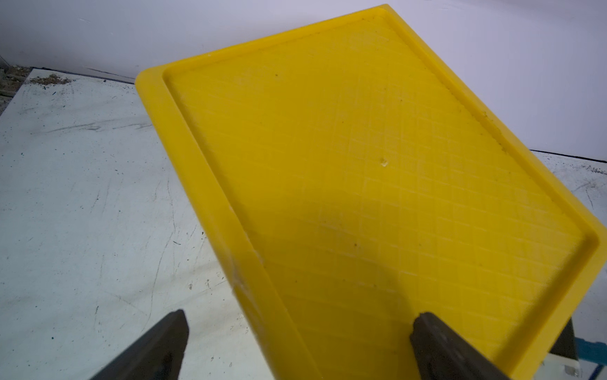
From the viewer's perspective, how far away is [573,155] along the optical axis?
19.67 inches

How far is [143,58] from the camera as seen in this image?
1.174ft

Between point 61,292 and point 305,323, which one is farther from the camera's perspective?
point 61,292

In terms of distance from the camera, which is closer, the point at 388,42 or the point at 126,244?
the point at 388,42

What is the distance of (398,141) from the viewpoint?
0.438 feet

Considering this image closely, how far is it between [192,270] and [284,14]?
1.041 ft

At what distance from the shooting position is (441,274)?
4.22 inches

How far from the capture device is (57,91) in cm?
35.5

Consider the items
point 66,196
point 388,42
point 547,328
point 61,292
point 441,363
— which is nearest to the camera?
point 441,363

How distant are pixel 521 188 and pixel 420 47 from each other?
106mm

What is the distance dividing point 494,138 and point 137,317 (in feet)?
1.20

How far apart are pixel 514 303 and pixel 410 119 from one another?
0.10 m

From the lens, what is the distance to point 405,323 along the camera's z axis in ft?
0.32

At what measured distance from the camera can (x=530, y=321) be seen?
106mm

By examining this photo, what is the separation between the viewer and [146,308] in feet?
0.87

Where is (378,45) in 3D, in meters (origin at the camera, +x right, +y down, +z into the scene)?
(0.052, -0.093, 0.162)

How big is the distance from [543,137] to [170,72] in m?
0.63

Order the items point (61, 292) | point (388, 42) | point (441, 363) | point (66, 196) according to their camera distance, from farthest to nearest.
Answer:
point (66, 196) → point (61, 292) → point (388, 42) → point (441, 363)

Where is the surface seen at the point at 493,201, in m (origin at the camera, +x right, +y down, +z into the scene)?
(0.104, 0.006, 0.128)

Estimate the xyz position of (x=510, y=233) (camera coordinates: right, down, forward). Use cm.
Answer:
(10.8, 2.1, 12.2)

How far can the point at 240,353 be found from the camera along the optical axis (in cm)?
26.5

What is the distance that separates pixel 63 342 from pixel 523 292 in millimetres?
392
